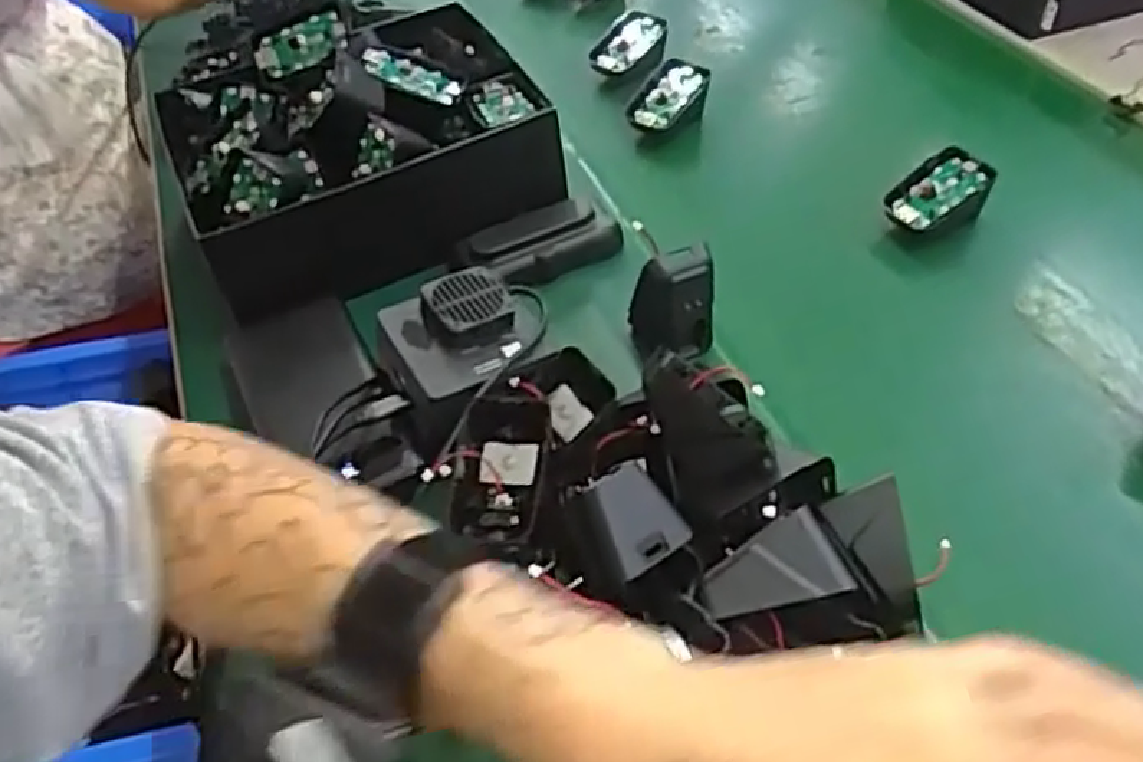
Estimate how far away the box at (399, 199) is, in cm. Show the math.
Edge pixels: (187, 223), (552, 106)
Physical size ≈ 25.7 cm
Size in the image = √((552 − 187)² + (223 − 106)²) = 383 px
Focal length ≈ 950 px
Distance = focal length × physical size ÷ size in the image = 950 × 25.7 ÷ 383 = 63.7 cm
